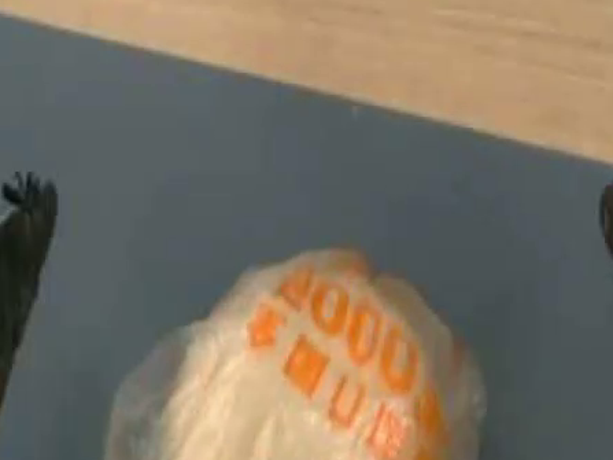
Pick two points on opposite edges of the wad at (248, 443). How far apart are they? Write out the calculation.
True span ≈ 9.6 cm
Edge pixels: (104, 443), (480, 443)
Apparent span = 480 - 104 = 376 px
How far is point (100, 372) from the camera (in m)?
0.219
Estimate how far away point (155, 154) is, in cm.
26.5
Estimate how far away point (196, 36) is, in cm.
29.8
